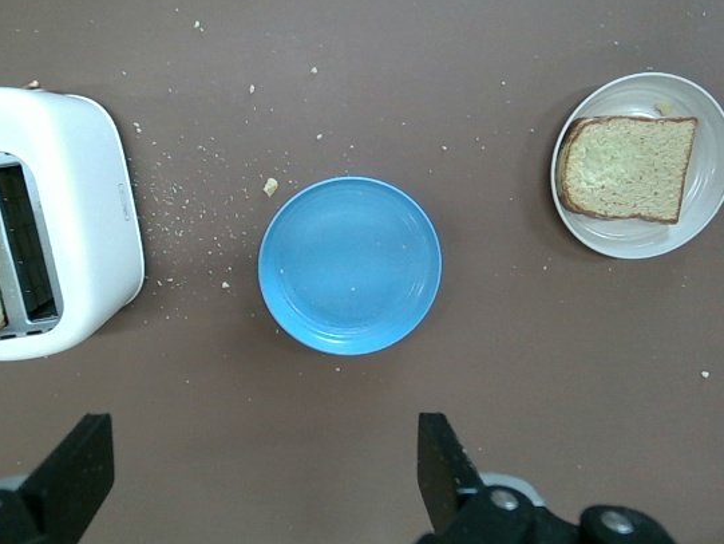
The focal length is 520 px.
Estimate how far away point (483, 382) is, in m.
0.611
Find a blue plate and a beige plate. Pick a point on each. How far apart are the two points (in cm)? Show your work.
Blue plate: at (349, 264), depth ≈ 57.8 cm
Beige plate: at (697, 209), depth ≈ 56.7 cm
Gap in the image plane ≈ 38.9 cm
Depth gap = 57.8 - 56.7 = 1.1 cm
Total distance = √(gap in the image plane² + depth gap²) = √(38.9² + 1.1²) = 38.9 cm
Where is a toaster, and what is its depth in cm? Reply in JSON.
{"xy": [70, 197], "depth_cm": 41.3}
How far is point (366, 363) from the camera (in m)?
0.605
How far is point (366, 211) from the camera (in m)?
0.565
